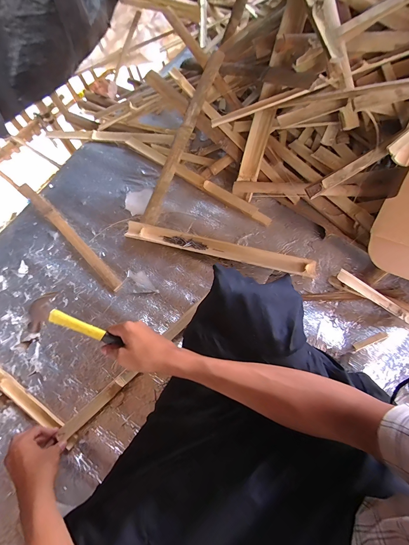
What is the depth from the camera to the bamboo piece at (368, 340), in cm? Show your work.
Opposite edges: (352, 348), (387, 334)
True size parallel to the image plane ≈ 8.0 cm
Size in the image = √((387 − 352)² + (348 − 334)²) = 38 px
Focal length ≈ 270 px
Distance = focal length × true size ÷ size in the image = 270 × 8.0 ÷ 38 = 56.8 cm
